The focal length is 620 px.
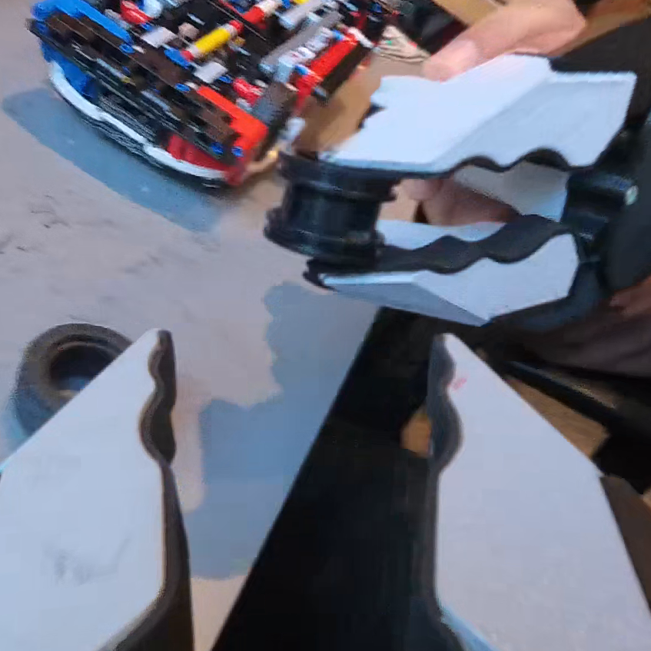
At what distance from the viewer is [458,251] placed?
0.585 feet

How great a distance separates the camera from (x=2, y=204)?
26.9 centimetres

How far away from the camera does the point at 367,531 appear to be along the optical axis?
0.34 meters

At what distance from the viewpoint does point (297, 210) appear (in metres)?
0.15

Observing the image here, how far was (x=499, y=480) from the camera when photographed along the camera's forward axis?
8.9cm

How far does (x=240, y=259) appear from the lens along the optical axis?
326 mm

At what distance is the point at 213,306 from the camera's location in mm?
289
